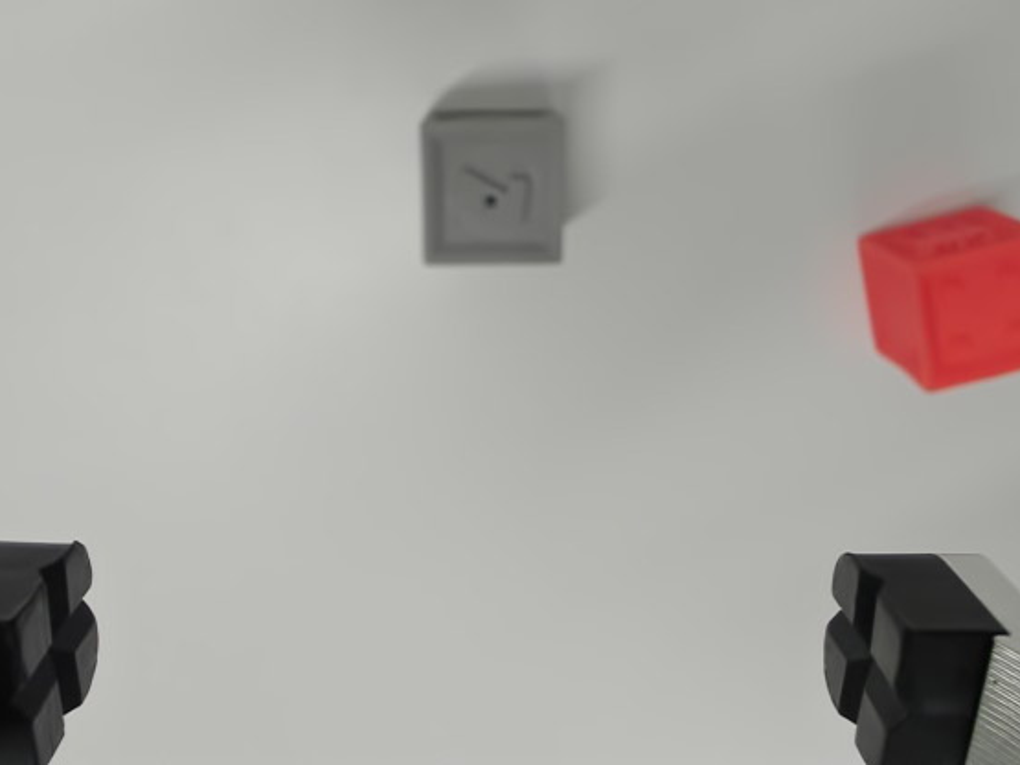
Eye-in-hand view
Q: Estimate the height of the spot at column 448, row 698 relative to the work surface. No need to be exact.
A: 0 centimetres
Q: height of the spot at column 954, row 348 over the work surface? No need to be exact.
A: 5 centimetres
